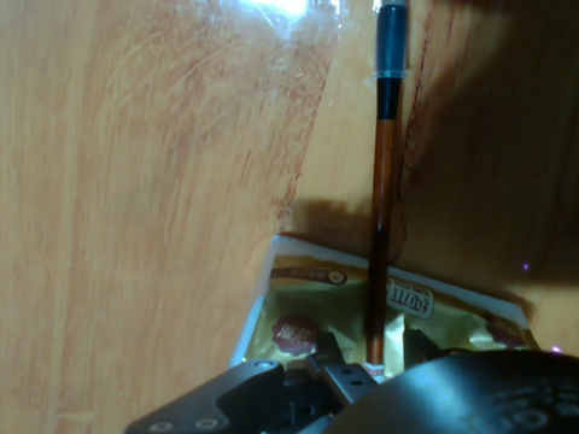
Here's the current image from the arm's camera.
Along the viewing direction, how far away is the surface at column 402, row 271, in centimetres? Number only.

25.5

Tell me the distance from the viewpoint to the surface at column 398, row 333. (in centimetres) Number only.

22.0

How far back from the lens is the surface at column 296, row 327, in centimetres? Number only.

21.9

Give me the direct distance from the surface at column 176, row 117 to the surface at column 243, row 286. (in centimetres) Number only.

9.0

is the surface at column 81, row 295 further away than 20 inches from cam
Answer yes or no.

no

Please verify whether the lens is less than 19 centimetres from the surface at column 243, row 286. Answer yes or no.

no

